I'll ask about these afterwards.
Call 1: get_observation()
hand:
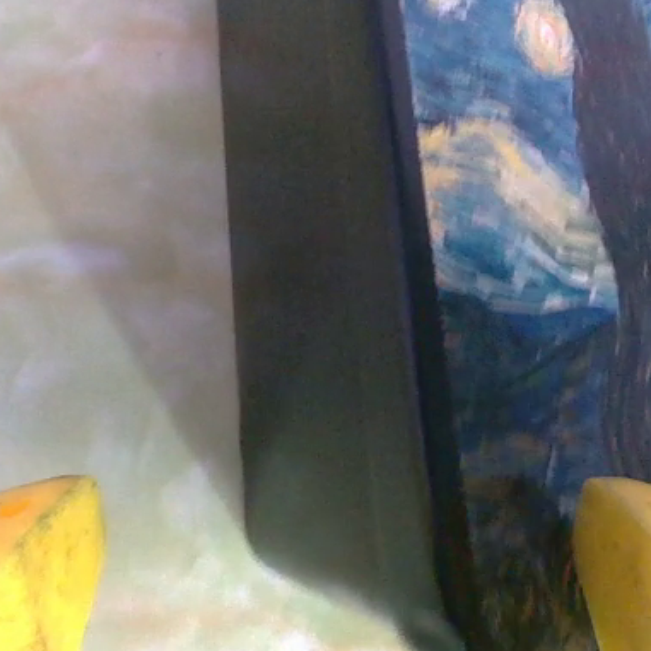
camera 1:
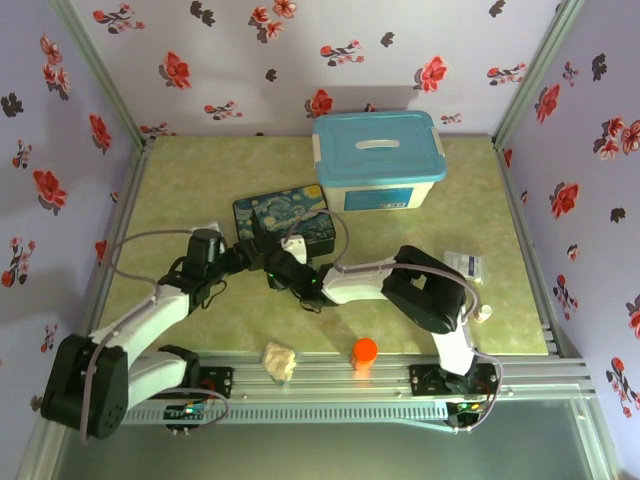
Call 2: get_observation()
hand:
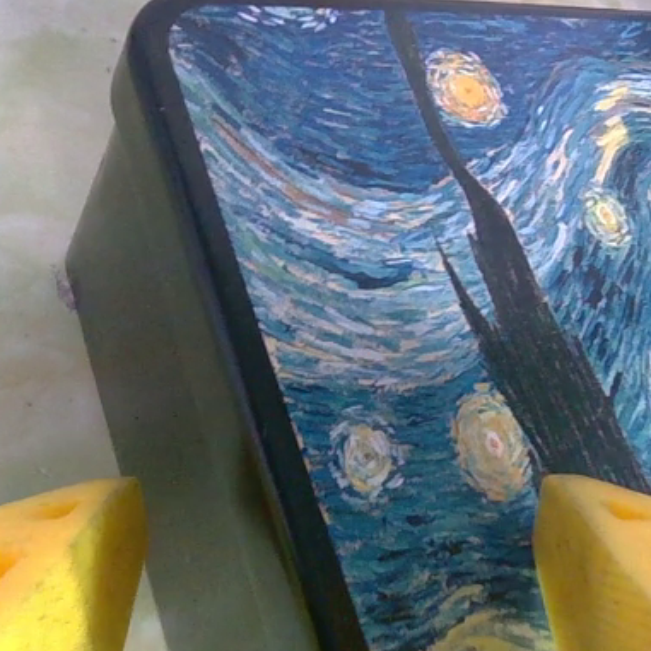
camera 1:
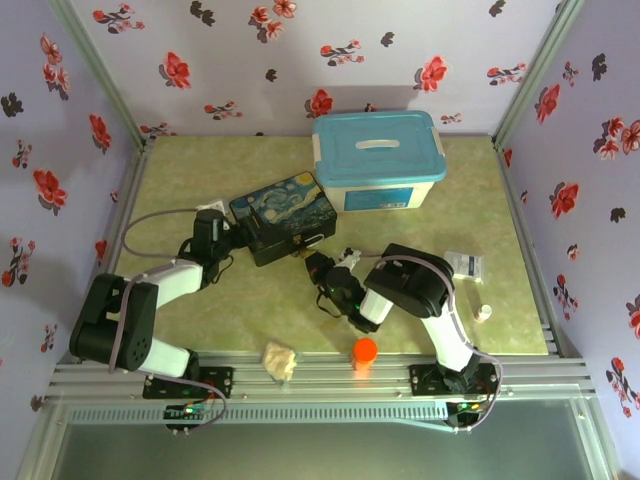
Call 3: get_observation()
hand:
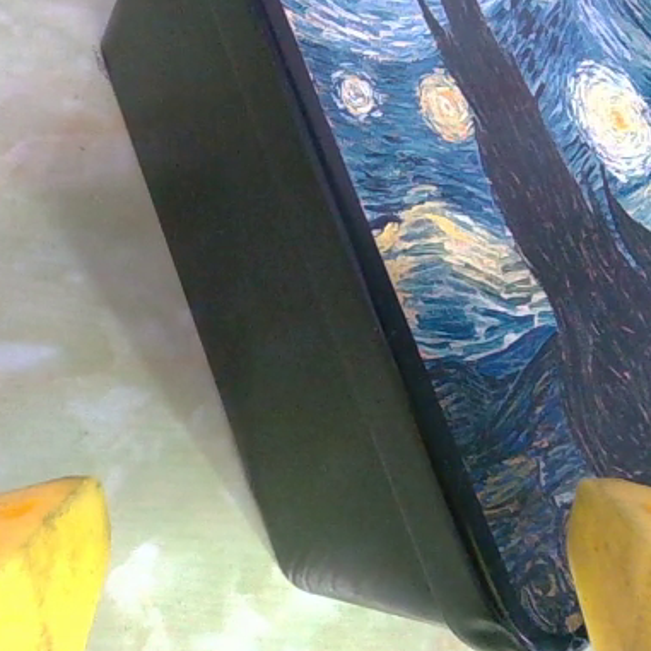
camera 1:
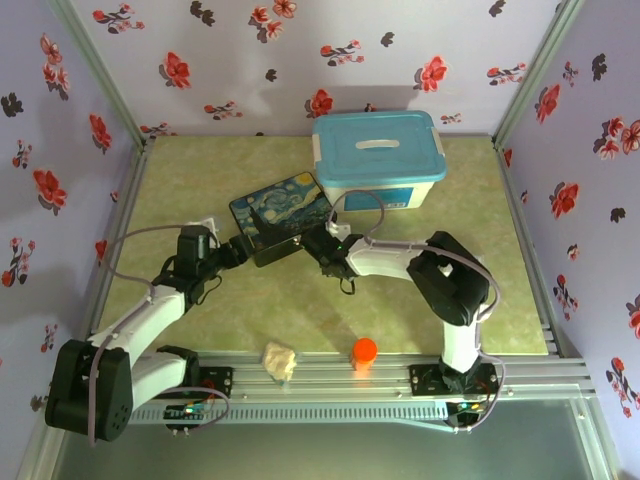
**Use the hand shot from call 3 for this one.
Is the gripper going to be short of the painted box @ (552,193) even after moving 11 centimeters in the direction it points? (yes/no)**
No.

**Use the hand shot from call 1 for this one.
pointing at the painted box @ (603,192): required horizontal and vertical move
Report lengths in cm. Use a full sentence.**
For the TCP to aim directly at the painted box @ (603,192), the required in-plane correction is 4.4 centimeters right and 2.8 centimeters up.

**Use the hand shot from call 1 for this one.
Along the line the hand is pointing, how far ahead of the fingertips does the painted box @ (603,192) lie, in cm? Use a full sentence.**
The remaining forward travel before the fingers are even with the painted box @ (603,192) is 3.5 centimeters.

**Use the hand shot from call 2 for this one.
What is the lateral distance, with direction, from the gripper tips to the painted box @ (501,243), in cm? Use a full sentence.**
The lateral move that lines the hand up with the painted box @ (501,243) is 2.7 centimeters right.

